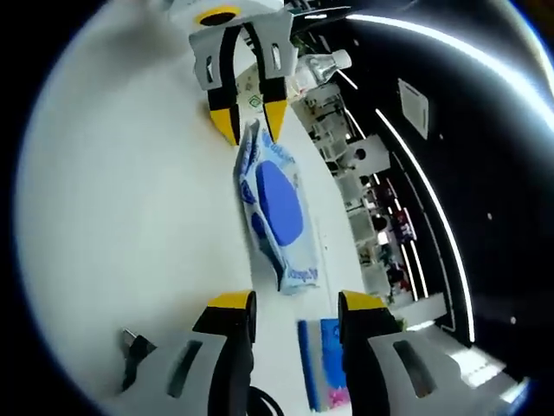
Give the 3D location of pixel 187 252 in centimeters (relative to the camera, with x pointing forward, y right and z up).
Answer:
(10.2, -6.8, -2.6)

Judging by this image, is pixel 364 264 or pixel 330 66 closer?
pixel 330 66

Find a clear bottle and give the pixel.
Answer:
(323, 67)

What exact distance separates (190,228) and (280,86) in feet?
0.477

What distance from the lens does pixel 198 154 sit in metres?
0.137

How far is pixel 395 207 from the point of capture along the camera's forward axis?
366.9cm

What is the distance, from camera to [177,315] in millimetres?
78

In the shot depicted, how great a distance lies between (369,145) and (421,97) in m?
2.506

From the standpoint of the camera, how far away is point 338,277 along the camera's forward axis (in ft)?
1.358

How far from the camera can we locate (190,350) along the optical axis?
46 millimetres

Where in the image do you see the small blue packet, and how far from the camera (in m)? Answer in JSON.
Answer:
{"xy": [327, 362], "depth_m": 0.154}

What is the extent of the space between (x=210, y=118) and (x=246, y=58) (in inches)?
13.73

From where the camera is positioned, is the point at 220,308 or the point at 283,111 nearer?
the point at 220,308

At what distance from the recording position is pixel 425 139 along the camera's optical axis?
3044mm

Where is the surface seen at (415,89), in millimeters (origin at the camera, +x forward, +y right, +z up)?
(2182, 2157, 2150)

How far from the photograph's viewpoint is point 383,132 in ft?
14.245

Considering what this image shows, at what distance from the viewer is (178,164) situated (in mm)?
115

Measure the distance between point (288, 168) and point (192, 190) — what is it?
0.179m

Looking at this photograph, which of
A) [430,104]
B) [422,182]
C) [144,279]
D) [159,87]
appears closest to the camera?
[144,279]
